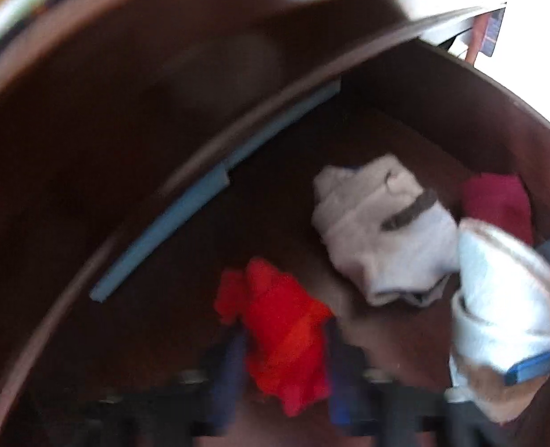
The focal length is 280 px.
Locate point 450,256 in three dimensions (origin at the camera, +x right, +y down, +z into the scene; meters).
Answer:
(0.077, 0.013, 0.102)

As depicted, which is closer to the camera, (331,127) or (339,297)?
(339,297)

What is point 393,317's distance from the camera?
0.413 feet

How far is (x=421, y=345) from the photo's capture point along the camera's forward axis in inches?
4.61

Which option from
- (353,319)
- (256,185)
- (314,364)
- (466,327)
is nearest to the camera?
(466,327)

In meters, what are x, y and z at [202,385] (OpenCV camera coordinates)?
(-0.022, 0.046, 0.067)

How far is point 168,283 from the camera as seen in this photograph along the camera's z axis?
0.153 meters

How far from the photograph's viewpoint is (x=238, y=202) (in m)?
0.170

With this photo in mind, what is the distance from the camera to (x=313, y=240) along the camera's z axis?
0.498 feet

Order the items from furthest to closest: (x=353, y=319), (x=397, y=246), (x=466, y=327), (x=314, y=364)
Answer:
(x=353, y=319)
(x=397, y=246)
(x=314, y=364)
(x=466, y=327)

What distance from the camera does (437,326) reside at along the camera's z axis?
12.0cm

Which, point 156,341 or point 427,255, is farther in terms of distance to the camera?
point 156,341

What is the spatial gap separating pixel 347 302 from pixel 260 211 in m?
0.074

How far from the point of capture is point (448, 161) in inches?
6.37

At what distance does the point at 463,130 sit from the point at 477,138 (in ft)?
0.037

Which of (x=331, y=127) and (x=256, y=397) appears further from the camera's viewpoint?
(x=331, y=127)

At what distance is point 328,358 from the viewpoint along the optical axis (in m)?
0.082

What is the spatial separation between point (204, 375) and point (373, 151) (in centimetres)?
16.7

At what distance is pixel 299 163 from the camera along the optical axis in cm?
17.8

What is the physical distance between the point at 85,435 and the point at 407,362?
0.141 m

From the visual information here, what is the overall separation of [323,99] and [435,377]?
210mm

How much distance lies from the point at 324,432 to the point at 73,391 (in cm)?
17.0

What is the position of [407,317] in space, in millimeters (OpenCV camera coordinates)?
(69, 48, 125)
